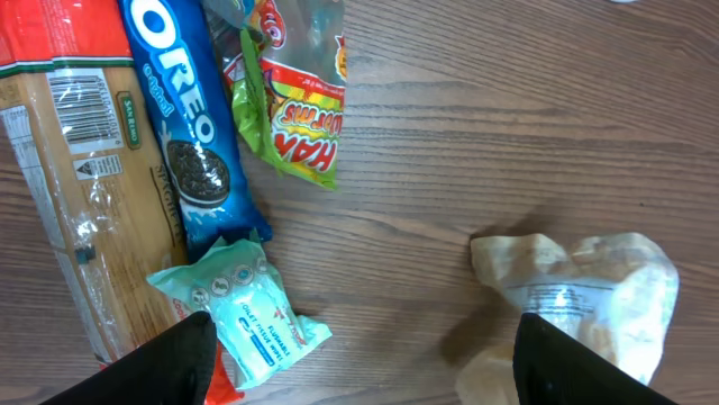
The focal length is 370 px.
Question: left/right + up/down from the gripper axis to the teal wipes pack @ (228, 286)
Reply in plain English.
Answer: To line the gripper up with the teal wipes pack @ (228, 286) in its own frame, it should move 8.6 centimetres to the left and 8.1 centimetres down.

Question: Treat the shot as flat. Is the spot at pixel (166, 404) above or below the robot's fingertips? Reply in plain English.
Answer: The spot at pixel (166, 404) appears below the robot's fingertips in the shot.

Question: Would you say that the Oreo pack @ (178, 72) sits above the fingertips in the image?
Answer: Yes.

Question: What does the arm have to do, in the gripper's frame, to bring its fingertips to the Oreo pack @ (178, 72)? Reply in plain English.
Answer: 11.0 centimetres to the left, 4.7 centimetres up and 15.9 centimetres forward, relative to the hand.

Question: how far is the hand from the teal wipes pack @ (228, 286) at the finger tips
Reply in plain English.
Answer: It measures 16.7 centimetres.

